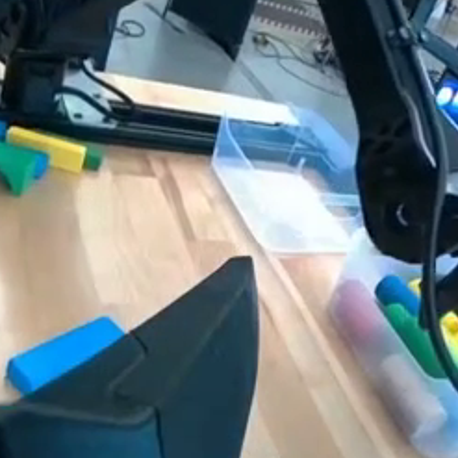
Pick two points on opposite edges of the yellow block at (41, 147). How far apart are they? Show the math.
Actual size ≈ 7.4 cm
Endpoints: (7, 137), (84, 161)
Size in pixels = √((84 - 7)² + (161 - 137)²) = 81 px
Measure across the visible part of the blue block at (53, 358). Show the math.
Actual size ≈ 7.8 cm
Endpoints: (8, 381), (118, 327)
Size in pixels = √((118 - 8)² + (381 - 327)²) = 123 px
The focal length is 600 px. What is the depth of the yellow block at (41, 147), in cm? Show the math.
Distance = focal length · actual size / size in pixels = 600 · 7.4 / 81 = 54.8 cm
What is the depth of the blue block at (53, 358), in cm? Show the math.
Distance = focal length · actual size / size in pixels = 600 · 7.8 / 123 = 38.0 cm
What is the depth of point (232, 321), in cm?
8.4
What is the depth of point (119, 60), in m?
2.985
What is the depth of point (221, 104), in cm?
86.6
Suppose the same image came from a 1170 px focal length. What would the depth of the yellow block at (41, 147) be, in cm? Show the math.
Distance = focal length · actual size / size in pixels = 1170 · 7.4 / 81 = 106.9 cm
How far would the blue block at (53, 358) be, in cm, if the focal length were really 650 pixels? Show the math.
Distance = focal length · actual size / size in pixels = 650 · 7.8 / 123 = 41.2 cm
